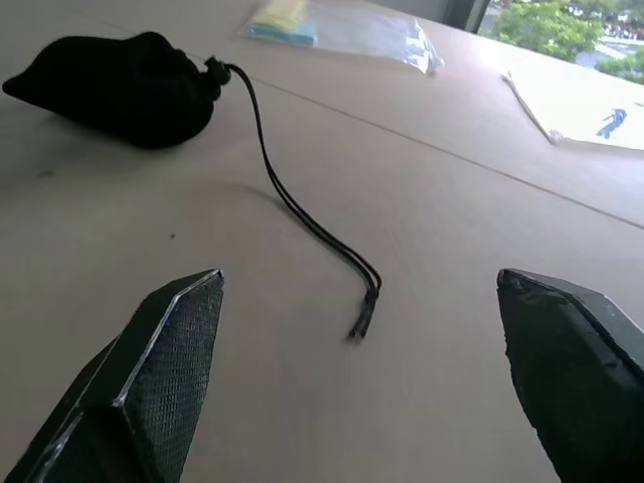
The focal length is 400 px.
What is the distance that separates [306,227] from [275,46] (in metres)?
0.289

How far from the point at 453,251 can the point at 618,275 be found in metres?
0.117

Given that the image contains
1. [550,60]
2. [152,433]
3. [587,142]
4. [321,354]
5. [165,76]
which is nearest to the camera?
[152,433]

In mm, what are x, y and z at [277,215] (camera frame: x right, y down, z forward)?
(-27, -18, 253)

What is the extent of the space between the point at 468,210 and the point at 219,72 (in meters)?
0.204

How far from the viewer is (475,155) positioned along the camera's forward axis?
1.143 ft

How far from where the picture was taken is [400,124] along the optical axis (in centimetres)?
36.6

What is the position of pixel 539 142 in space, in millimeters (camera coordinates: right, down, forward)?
(216, -99, 383)

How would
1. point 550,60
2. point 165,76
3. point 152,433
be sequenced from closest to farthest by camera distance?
point 152,433, point 165,76, point 550,60

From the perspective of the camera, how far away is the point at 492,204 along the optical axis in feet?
0.983

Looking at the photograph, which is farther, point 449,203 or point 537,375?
point 449,203

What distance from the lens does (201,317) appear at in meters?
0.087

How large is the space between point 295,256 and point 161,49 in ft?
0.545

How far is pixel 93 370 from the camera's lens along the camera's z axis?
2.41 inches

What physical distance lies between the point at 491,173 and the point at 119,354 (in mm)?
330

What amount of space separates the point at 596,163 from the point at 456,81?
17.8 centimetres

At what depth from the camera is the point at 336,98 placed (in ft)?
1.252

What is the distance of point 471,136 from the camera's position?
0.372m

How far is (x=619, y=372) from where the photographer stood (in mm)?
60

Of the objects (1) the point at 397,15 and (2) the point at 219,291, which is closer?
(2) the point at 219,291

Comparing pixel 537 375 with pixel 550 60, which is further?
pixel 550 60

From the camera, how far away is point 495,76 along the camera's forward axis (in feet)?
1.599

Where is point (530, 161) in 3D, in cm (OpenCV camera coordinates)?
(19.2, -7.4, 35.6)
